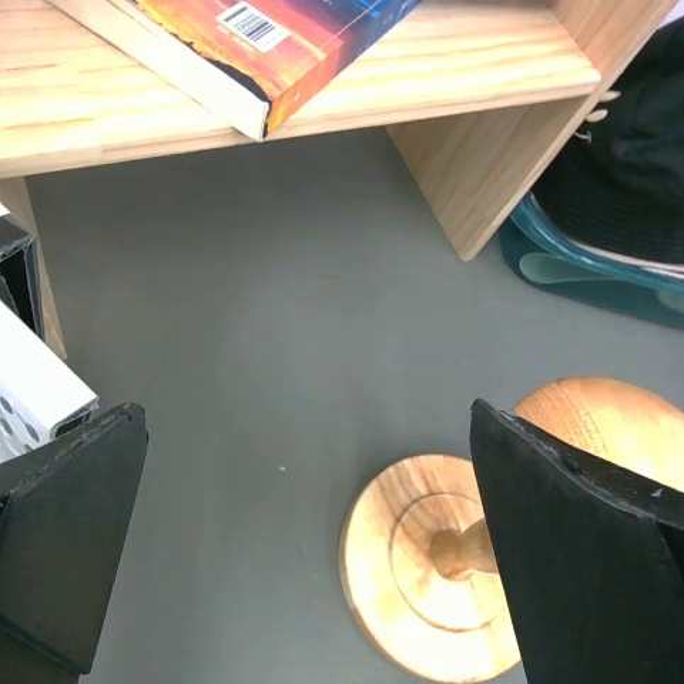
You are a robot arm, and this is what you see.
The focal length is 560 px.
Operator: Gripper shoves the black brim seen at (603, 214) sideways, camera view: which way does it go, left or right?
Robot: right
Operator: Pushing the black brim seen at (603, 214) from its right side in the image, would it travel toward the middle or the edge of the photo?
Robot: the middle
